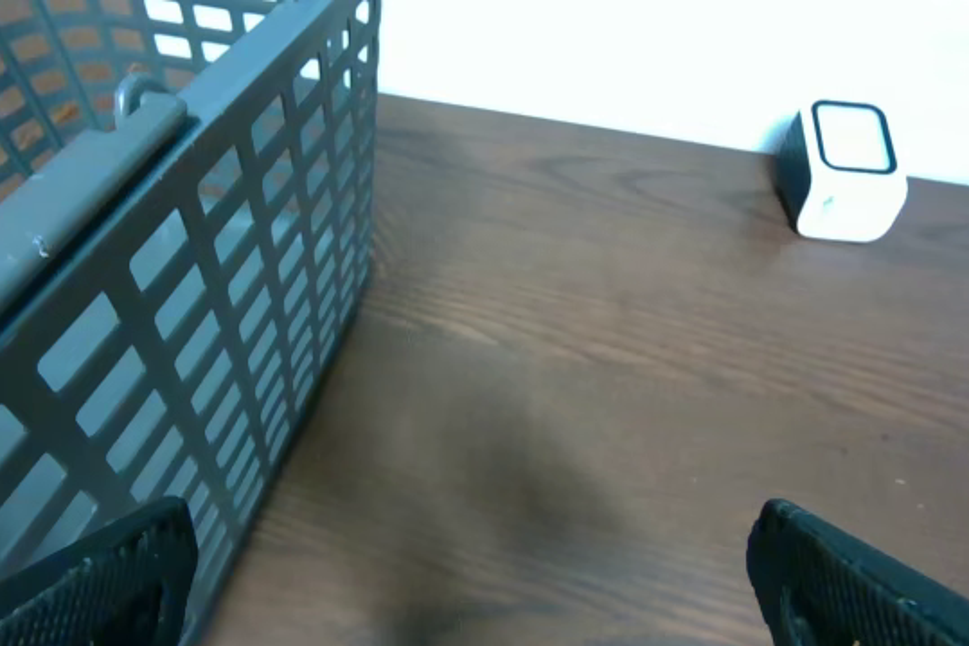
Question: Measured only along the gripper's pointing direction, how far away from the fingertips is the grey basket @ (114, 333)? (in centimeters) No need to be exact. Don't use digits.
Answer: seven centimetres

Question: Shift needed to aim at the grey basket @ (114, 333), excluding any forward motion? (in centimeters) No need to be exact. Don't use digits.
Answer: nine centimetres left, zero centimetres up

